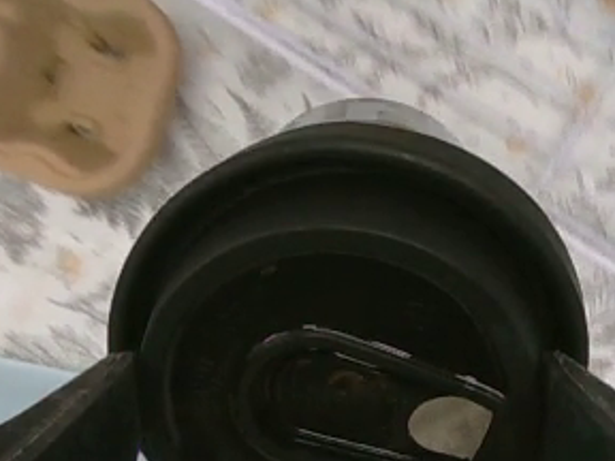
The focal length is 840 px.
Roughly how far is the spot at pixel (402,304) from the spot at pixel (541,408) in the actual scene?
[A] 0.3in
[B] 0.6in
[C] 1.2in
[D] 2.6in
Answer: C
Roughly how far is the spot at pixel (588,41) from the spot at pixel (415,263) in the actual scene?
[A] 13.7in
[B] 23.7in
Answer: A
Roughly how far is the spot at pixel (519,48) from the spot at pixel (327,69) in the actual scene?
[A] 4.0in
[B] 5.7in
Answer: A
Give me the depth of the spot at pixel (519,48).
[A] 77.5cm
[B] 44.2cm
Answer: B
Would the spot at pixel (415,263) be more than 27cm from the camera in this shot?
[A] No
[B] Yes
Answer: A
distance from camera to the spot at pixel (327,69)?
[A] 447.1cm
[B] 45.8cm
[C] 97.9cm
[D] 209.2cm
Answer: B
